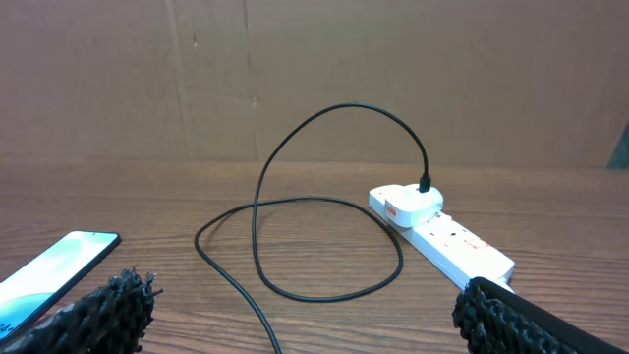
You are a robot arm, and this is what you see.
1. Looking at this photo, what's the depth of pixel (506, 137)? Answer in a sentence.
The estimated depth of pixel (506, 137) from the camera is 0.584 meters.
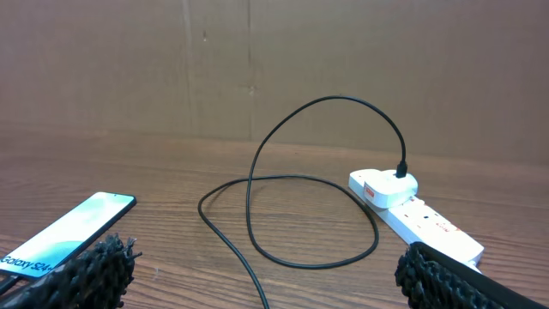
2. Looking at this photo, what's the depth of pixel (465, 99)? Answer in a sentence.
The estimated depth of pixel (465, 99) from the camera is 0.538 meters.
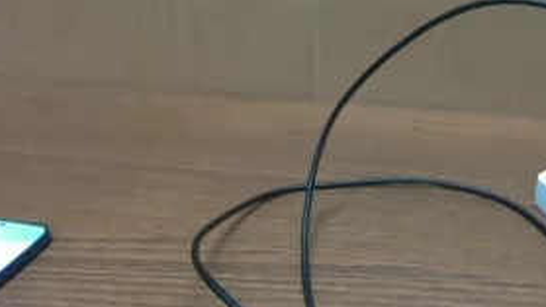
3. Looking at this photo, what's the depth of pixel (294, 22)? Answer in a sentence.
The estimated depth of pixel (294, 22) from the camera is 0.629 meters.
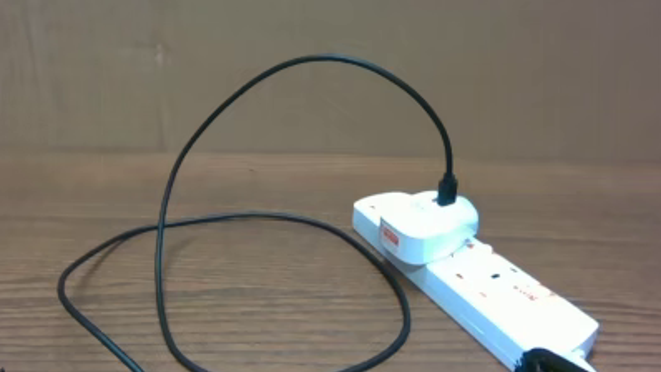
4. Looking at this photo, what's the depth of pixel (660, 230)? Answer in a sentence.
The estimated depth of pixel (660, 230) from the camera is 0.518 meters.
